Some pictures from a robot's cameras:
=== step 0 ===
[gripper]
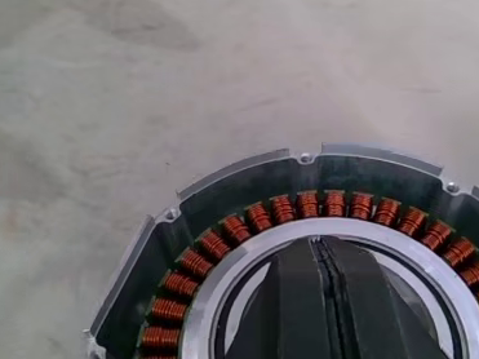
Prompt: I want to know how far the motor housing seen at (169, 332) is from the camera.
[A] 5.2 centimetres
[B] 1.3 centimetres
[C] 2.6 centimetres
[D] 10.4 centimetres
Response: [D]

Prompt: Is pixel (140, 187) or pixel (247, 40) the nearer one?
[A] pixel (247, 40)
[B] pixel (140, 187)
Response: [B]

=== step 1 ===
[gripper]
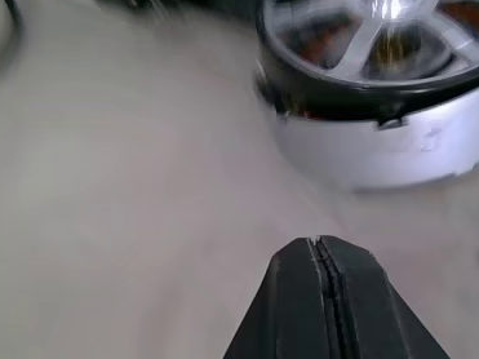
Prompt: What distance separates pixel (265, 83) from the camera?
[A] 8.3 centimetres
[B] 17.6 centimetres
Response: [B]

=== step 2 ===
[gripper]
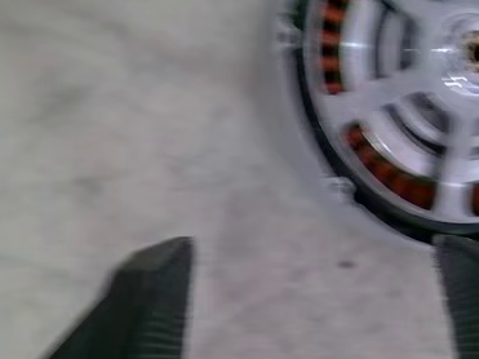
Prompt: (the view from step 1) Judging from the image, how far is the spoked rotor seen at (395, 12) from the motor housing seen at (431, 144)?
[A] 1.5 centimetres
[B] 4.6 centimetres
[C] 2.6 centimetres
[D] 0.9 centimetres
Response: [B]

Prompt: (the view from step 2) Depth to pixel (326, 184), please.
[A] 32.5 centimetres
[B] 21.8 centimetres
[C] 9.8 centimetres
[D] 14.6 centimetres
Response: [D]

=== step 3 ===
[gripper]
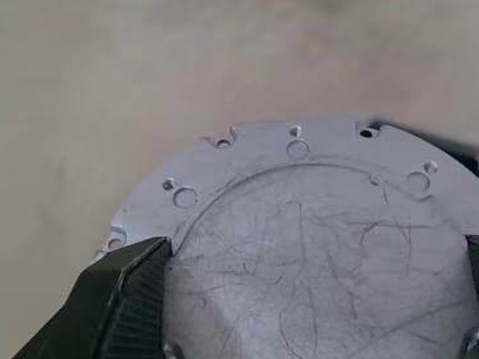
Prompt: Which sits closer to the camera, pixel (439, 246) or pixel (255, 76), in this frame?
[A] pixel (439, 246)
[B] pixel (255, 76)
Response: [A]

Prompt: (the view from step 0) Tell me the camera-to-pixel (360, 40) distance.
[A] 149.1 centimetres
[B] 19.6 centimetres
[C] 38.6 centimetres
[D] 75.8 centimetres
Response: [B]

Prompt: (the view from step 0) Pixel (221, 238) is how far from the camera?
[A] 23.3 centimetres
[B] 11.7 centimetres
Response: [B]

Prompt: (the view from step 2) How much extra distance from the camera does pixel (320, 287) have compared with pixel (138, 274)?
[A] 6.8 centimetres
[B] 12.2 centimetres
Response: [A]

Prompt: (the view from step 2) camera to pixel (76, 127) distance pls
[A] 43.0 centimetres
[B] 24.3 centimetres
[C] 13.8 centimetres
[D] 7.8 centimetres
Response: [C]

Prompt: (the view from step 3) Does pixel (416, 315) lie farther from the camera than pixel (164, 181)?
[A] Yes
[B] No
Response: [B]

